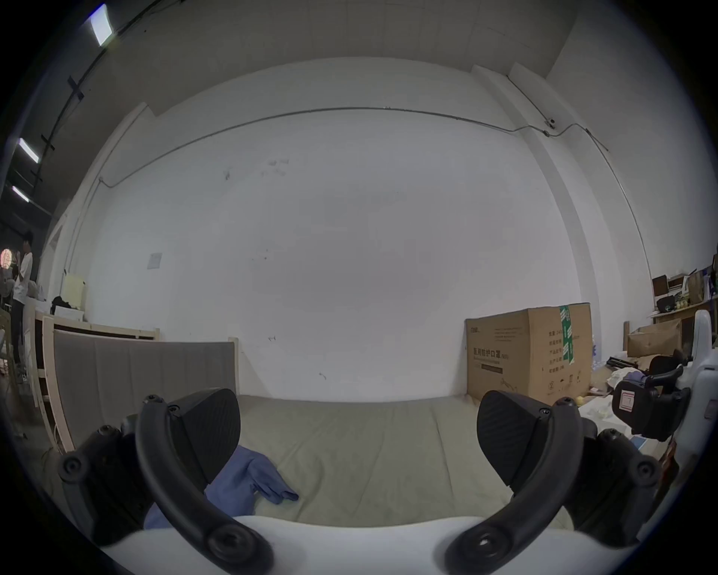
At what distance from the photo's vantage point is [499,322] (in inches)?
35.66

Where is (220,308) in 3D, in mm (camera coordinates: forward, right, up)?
(1307, -988, -142)

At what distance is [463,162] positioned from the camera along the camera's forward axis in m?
1.61

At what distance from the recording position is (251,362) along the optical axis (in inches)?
48.57

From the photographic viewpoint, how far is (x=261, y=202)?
1.49 m

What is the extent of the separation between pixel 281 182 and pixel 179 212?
1114mm

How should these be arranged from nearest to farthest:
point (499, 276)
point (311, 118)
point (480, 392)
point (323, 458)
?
point (323, 458) → point (480, 392) → point (499, 276) → point (311, 118)

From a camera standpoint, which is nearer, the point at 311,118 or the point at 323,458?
the point at 323,458

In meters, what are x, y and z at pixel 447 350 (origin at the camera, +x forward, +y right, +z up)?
(1.258, 0.565, -0.401)

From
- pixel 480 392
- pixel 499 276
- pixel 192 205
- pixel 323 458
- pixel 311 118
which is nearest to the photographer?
pixel 323 458

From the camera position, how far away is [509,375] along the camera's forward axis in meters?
0.77

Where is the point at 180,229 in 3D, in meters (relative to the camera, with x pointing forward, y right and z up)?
(1.441, -1.630, 0.536)

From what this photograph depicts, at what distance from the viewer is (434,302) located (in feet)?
4.35

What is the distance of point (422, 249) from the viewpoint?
1403 millimetres

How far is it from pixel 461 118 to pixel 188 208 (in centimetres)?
310.6

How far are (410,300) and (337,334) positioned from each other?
0.51 metres

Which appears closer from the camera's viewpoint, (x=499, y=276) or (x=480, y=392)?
(x=480, y=392)

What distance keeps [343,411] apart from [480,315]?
1.07 meters

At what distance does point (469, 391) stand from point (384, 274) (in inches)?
37.59

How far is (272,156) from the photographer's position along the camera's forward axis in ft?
5.25

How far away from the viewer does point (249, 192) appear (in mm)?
1513

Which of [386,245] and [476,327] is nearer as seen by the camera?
[476,327]

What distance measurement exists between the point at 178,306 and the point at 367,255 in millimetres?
1544
